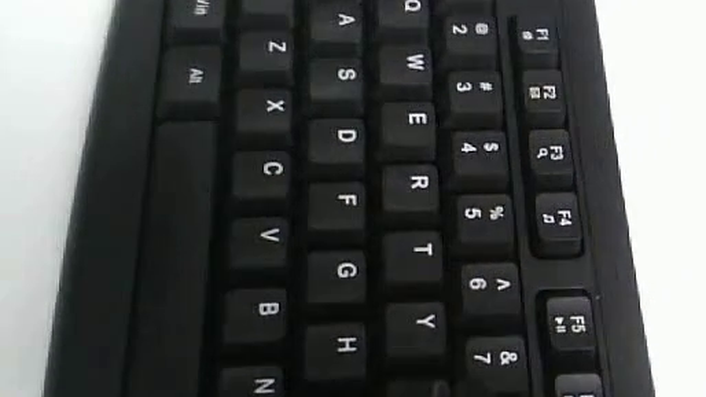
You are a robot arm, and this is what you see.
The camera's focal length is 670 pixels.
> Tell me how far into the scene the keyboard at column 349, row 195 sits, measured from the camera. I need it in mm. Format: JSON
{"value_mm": 172}
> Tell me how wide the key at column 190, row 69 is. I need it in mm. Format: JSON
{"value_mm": 16}
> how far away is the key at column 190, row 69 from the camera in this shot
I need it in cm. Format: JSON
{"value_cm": 18.4}
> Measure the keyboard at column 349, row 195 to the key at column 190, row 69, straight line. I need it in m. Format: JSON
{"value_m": 0.058}
